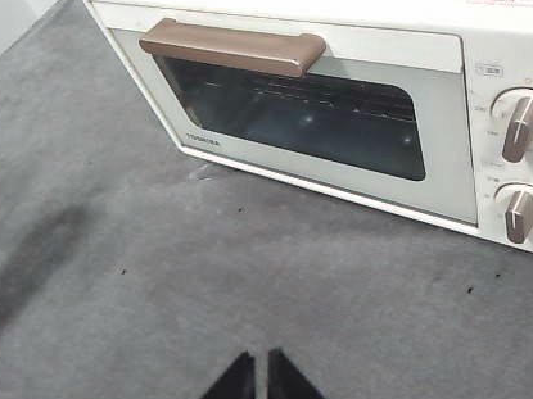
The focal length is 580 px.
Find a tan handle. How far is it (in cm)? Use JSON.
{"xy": [280, 54], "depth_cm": 33.4}
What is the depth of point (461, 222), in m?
0.41
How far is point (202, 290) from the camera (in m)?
0.50
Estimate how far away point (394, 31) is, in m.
0.30
